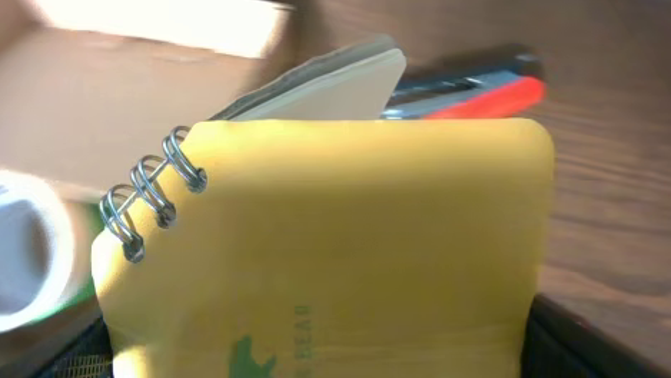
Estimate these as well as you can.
Question: From this vantage point, how far off is point (329, 6) (millimeters)?
Answer: Around 310 mm.

Question: what is the distance from camera to point (33, 40) minus the distance to point (196, 135)
Measure in millimeters.
Answer: Around 237 mm.

Question: Along the viewing direction, how far away is point (173, 337) (millimeters)?
Answer: Around 84 mm.

Question: how far point (196, 135) from point (505, 15)
Measure in millimeters.
Answer: Around 277 mm.

